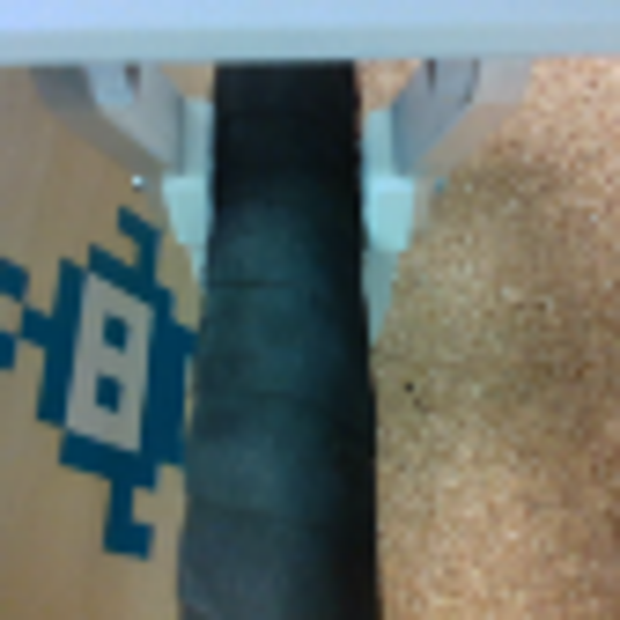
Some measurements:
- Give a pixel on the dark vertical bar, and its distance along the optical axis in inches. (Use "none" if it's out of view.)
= (291, 350), 5 inches
